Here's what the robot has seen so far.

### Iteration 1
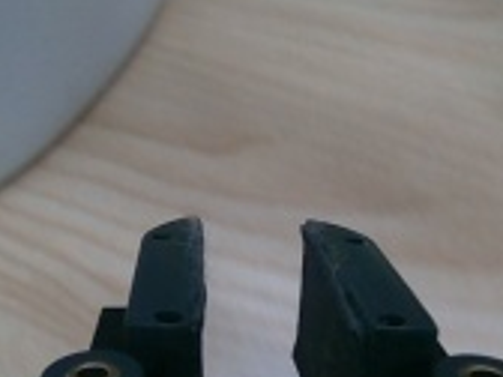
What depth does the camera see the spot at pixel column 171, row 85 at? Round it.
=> 8 inches
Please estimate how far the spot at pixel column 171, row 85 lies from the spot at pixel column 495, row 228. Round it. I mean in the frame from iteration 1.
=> 4 inches

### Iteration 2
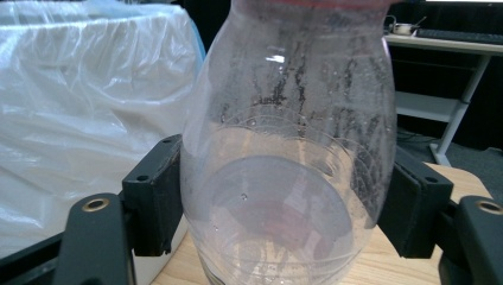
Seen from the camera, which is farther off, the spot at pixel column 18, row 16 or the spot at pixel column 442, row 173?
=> the spot at pixel column 442, row 173
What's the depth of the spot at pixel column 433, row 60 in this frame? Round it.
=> 57 inches
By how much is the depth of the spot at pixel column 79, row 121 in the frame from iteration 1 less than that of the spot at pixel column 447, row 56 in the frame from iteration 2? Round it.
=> 48 inches
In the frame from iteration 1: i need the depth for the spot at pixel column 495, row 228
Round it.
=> 7 inches
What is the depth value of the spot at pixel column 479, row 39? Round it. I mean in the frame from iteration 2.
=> 46 inches
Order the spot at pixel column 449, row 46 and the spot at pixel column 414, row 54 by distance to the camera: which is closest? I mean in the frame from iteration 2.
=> the spot at pixel column 449, row 46
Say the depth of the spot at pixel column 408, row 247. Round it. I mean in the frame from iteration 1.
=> 7 inches
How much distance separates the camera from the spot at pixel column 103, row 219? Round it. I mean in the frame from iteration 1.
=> 7 inches
